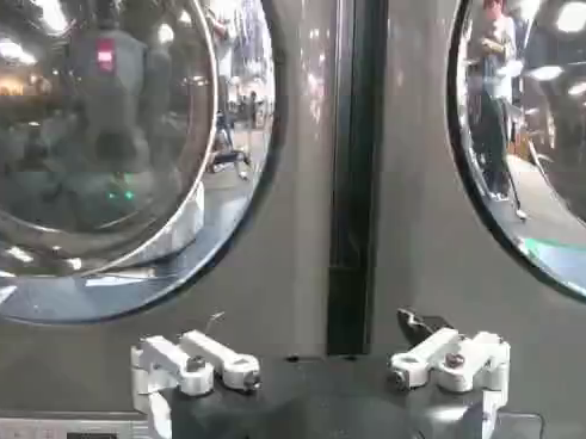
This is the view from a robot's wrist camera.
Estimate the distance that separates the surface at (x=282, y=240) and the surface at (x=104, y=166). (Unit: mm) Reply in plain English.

They're about 252 mm apart.

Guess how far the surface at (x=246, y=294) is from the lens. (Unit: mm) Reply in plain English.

Depth: 549 mm.

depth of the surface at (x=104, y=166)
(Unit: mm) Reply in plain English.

516 mm or so.

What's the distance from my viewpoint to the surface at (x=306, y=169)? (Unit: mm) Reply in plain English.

Roughly 525 mm.

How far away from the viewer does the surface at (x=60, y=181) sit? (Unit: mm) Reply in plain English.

Roughly 520 mm.

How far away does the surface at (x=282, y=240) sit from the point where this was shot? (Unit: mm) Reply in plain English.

Somewhere near 538 mm.

